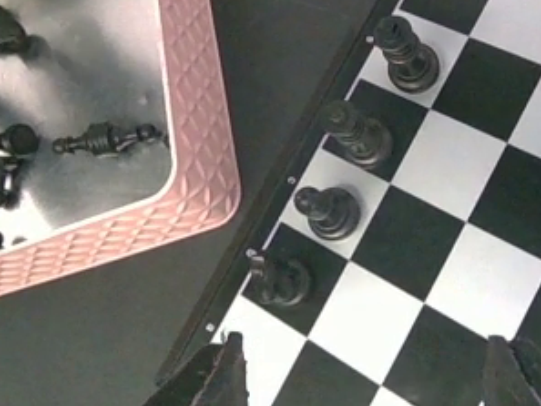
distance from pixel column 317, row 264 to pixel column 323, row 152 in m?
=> 0.043
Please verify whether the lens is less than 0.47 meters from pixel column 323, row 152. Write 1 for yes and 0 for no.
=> 1
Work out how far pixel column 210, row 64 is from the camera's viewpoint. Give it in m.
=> 0.311
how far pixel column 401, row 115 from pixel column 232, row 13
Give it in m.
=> 0.106
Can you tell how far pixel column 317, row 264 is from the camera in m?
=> 0.266
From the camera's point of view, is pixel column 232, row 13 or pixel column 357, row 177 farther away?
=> pixel column 232, row 13
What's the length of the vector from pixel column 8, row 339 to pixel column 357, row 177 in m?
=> 0.178
